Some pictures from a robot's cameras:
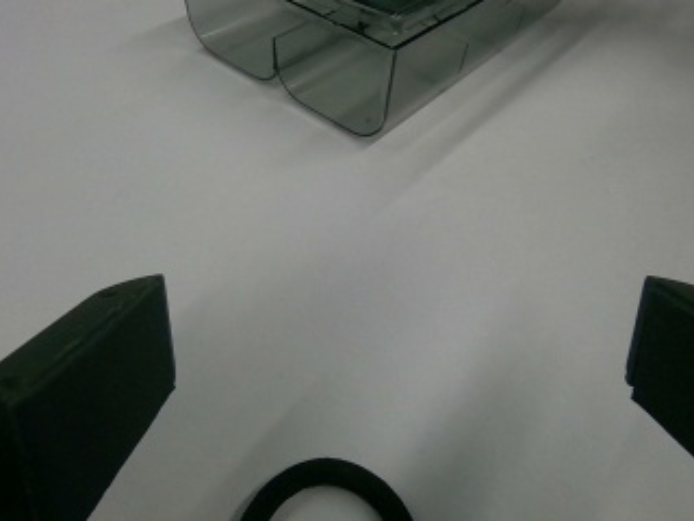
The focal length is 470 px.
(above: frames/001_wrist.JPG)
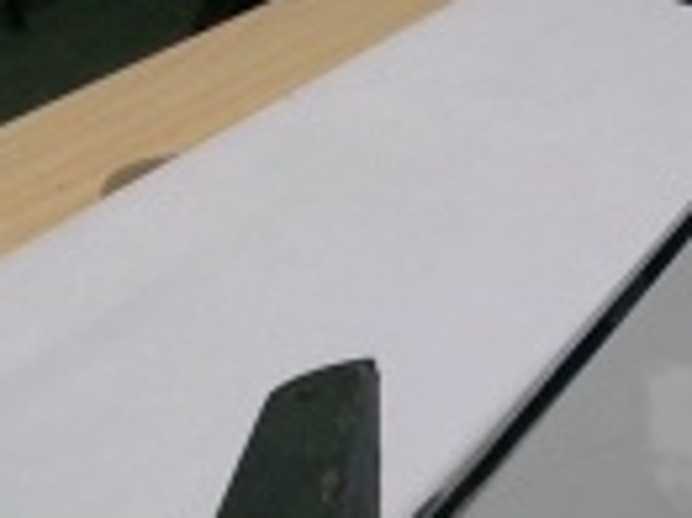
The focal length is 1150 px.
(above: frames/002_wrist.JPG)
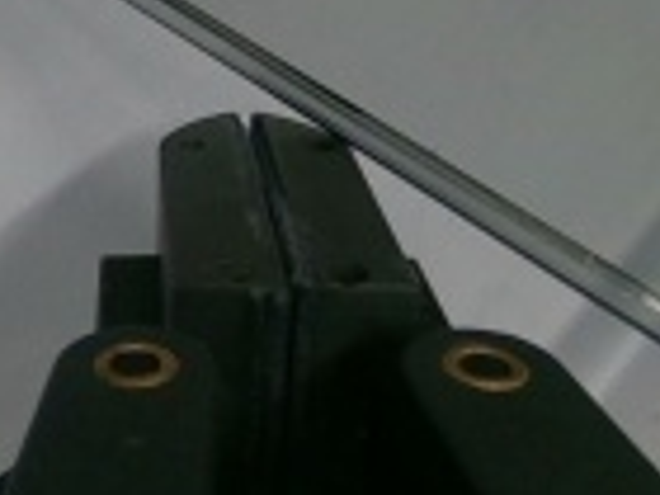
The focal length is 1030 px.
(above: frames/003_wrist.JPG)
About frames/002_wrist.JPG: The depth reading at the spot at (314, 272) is 35.2 cm.
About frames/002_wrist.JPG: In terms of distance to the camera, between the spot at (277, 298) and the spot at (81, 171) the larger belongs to the spot at (81, 171).
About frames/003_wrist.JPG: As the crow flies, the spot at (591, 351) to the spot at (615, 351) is 0.2 cm.
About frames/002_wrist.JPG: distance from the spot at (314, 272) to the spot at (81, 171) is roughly 13.0 cm
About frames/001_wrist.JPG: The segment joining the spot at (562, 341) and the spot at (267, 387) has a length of 9.5 cm.
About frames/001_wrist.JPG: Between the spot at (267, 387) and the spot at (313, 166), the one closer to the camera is the spot at (267, 387).
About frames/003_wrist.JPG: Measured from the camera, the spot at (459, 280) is 11.0 cm away.
